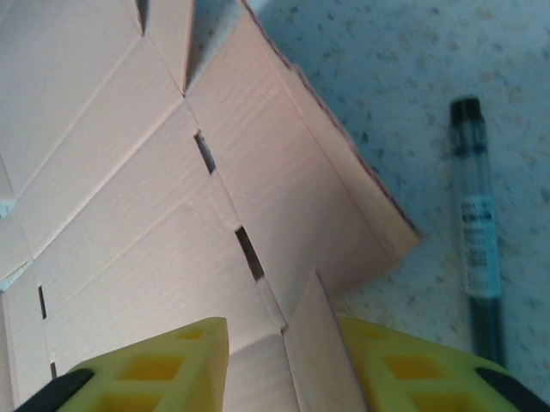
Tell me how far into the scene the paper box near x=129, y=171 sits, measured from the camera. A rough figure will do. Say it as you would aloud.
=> six inches
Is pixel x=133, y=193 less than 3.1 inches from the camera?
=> nope
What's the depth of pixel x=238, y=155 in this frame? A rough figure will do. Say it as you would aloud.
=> five inches
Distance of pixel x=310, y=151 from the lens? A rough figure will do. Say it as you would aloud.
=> four inches
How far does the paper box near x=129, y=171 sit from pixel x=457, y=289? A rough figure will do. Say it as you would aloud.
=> six inches
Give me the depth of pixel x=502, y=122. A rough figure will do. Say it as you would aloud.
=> four inches
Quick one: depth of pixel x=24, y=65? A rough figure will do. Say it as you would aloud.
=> eight inches
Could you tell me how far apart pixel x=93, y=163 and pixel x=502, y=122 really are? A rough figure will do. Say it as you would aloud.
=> seven inches
